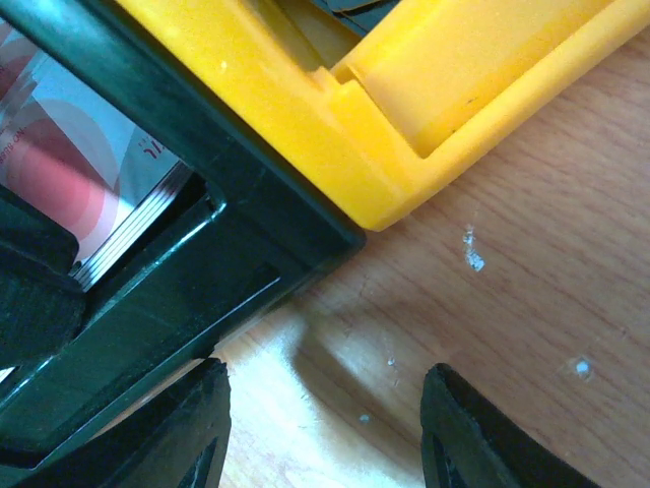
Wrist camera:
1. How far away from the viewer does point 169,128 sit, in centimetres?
6.5 centimetres.
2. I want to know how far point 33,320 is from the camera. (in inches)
2.9 inches.
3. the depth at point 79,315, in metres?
0.081 metres.
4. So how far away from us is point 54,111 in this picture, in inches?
5.2 inches.
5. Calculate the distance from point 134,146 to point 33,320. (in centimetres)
6.2 centimetres.
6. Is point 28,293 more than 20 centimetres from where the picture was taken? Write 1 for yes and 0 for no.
0
